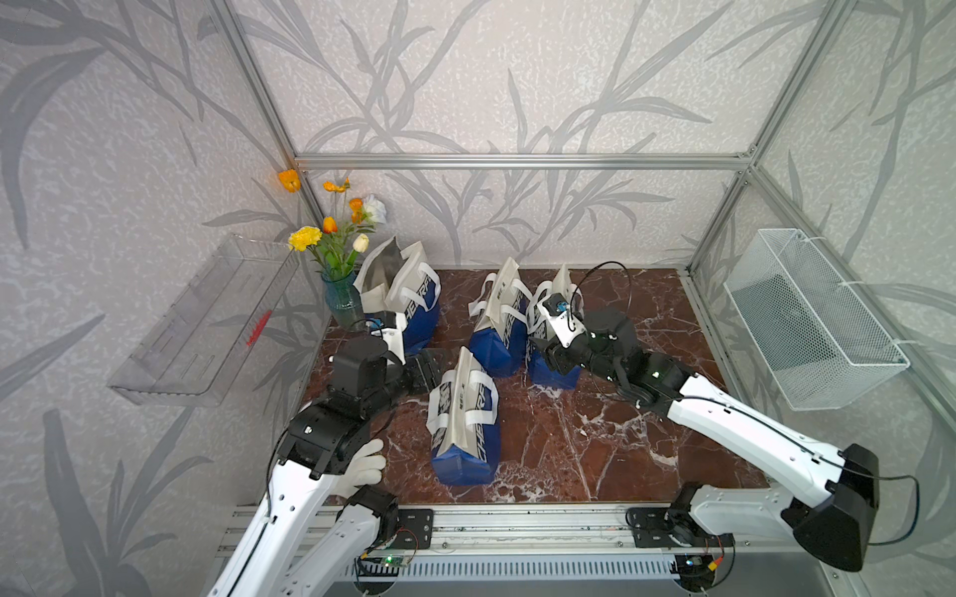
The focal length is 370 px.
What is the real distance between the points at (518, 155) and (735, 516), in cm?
88.1
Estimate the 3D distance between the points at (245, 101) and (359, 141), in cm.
24.1
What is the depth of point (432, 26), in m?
0.755
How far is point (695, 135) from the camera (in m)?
0.937
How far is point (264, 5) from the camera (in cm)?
72.4
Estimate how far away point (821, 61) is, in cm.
77.1
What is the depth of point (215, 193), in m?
0.730
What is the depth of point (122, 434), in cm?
55.1
